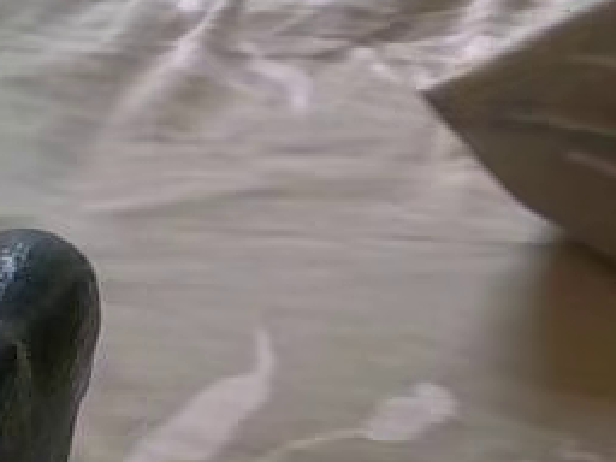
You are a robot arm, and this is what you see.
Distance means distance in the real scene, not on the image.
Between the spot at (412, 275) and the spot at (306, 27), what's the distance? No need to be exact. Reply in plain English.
I get 15 centimeters.
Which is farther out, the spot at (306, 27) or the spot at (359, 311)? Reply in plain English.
The farther one is the spot at (306, 27).
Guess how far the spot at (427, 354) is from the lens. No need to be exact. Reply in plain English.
That's 33 centimeters.
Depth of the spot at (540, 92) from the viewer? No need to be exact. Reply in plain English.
Looks like 31 centimeters.
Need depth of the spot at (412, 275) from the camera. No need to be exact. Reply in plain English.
It's about 35 centimeters away.
